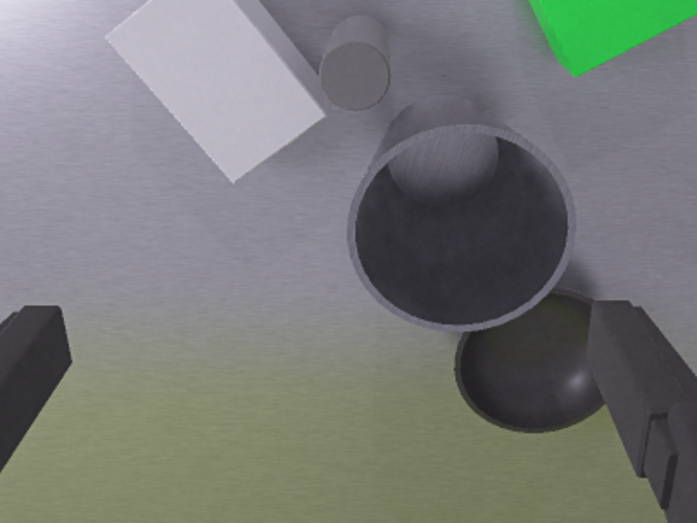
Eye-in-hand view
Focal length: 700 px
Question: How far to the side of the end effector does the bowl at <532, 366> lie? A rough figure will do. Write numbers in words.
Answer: nine centimetres to the right

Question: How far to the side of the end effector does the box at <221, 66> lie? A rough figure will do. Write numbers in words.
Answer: six centimetres to the left

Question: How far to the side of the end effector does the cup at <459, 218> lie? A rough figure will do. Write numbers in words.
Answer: four centimetres to the right

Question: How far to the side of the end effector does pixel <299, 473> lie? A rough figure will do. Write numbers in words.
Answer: four centimetres to the left

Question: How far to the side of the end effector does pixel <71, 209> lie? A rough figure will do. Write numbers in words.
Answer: fourteen centimetres to the left

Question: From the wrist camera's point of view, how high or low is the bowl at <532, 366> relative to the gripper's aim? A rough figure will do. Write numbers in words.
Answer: seventeen centimetres down

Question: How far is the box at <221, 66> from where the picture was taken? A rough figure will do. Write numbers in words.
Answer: twenty-eight centimetres

